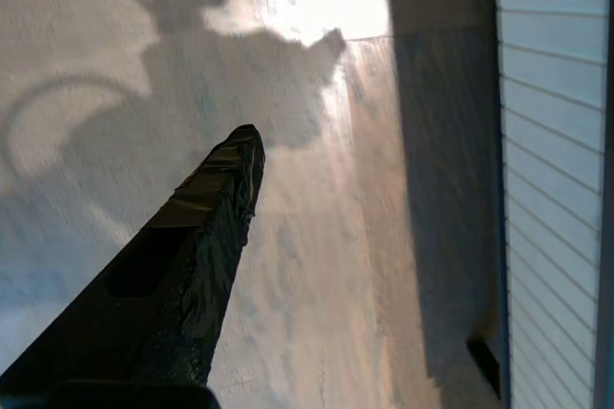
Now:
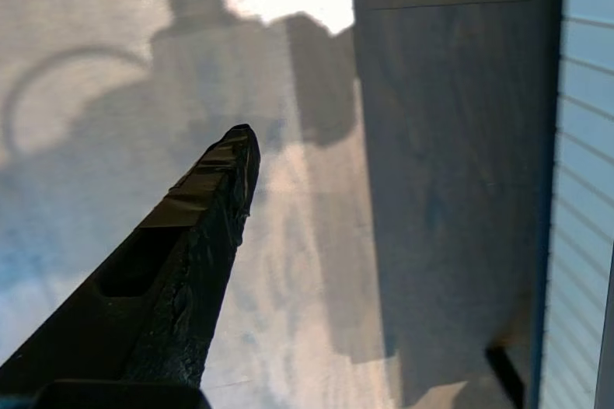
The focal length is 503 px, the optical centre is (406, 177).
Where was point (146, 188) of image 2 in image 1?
[153, 207]
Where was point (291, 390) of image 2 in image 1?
[290, 387]
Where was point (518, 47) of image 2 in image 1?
[474, 67]
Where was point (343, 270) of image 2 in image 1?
[331, 274]
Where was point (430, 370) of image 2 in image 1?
[417, 363]
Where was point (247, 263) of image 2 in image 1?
[245, 270]
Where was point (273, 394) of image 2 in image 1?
[274, 392]
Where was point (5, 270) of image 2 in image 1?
[29, 287]
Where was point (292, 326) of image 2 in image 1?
[288, 327]
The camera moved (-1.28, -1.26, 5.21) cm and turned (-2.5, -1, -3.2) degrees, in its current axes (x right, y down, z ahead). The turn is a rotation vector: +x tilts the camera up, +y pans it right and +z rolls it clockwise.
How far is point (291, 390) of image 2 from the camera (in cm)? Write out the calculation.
Match in image 1: (290, 387)
Lens distortion: small
Without the rotation = (290, 387) rotated by (2.5, 1, 3.2) degrees = (290, 355)
Shift in y = 355 - 390 = -35 px
Pixels from centre = 355 - 177 = 178 px
Depth = (focal length × move down - pixels from centre × move ahead) / shift = (503 × (-1.26) - 178 × 5.21) / (-35) = (-633.78 - 927.38) / (-35) = -1561.16 / (-35) = 44.6 cm
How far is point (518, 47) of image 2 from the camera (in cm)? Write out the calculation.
Match in image 1: (474, 67)
Lens distortion: small
Without the rotation = (474, 67) rotated by (2.5, 1, 3.2) degrees = (490, 48)
Shift in x = 490 - 518 = -28 px
Pixels from centre = 490 - 406 = 84 px
Depth = (focal length × move right - pixels from centre × move ahead) / shift = (503 × (-1.28) - 84 × 5.21) / (-28) = (-643.84 - 437.64) / (-28) = -1081.48 / (-28) = 38.6 cm
